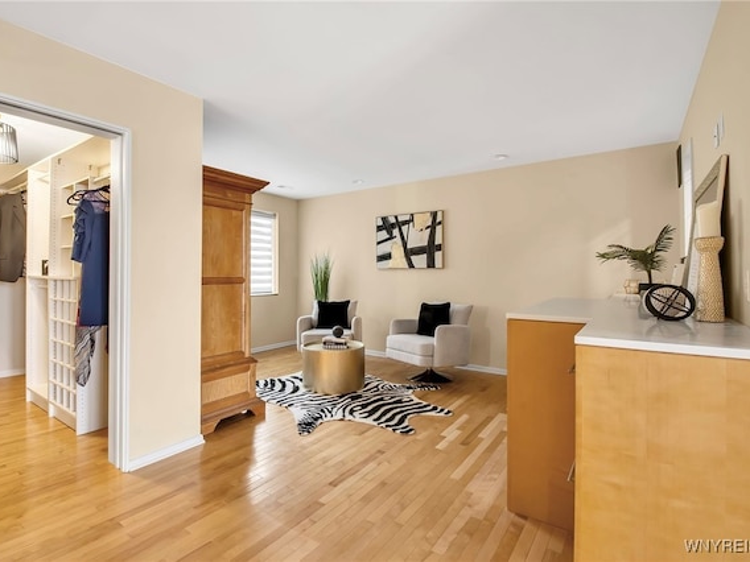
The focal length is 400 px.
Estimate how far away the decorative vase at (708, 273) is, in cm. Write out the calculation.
Edges: (710, 236), (710, 322)
Physical size ~ 34.3 cm
Size in pixels = 322 - 236 = 86 px
Depth = focal length * physical size / size in pixels = 400 * 34.3 / 86 = 159.5 cm
